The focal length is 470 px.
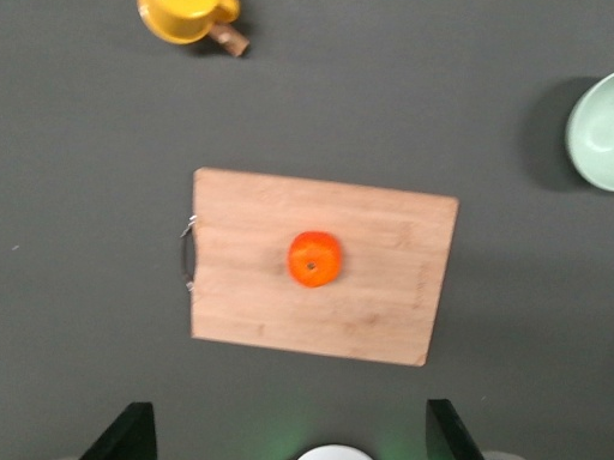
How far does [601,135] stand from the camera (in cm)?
54.4

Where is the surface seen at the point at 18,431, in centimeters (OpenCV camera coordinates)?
(-46.8, 32.8, 74.5)

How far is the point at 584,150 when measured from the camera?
53.9 cm

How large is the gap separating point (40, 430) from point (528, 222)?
2.638ft

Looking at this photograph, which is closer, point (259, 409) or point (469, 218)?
point (469, 218)

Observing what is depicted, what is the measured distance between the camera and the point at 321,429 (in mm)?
694

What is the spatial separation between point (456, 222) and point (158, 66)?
417 millimetres

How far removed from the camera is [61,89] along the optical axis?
596 mm

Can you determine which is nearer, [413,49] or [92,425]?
[413,49]

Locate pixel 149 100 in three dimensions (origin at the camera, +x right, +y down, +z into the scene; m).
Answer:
(-0.195, -0.161, 0.590)

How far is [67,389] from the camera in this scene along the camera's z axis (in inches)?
28.16

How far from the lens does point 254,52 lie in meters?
0.565

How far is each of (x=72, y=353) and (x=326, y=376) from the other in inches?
15.11

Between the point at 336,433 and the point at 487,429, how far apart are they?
22.7cm

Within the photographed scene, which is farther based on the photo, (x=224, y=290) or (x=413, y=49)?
(x=224, y=290)

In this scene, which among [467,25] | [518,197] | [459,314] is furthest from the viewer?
[459,314]

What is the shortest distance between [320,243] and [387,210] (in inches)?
3.88

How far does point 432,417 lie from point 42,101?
634 mm

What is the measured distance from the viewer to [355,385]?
0.668 metres

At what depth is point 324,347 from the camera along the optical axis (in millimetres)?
644

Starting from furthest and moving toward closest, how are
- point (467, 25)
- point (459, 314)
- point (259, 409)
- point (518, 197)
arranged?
point (259, 409)
point (459, 314)
point (518, 197)
point (467, 25)

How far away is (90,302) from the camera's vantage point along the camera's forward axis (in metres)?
0.671

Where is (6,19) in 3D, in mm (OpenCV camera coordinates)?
(-360, -252, 581)
